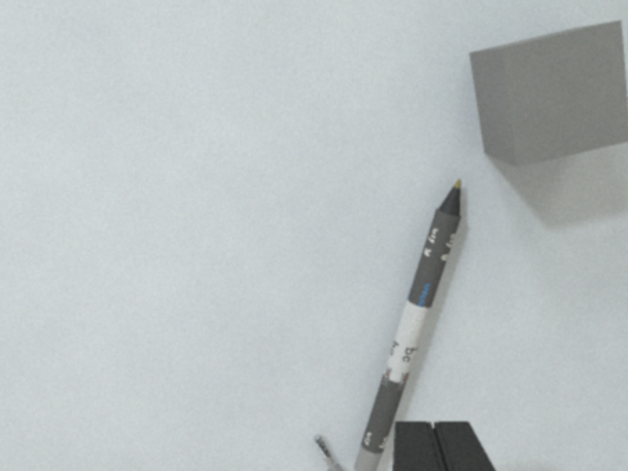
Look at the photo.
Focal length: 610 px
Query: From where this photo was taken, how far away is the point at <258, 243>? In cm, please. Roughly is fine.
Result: 21 centimetres
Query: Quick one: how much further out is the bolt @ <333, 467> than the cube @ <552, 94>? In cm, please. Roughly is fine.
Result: 6 centimetres
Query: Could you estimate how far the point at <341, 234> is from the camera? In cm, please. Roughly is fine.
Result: 20 centimetres
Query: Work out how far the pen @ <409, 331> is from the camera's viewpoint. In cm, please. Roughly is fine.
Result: 21 centimetres
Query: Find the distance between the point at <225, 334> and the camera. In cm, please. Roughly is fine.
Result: 21 centimetres
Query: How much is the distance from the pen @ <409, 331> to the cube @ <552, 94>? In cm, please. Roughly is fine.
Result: 9 centimetres
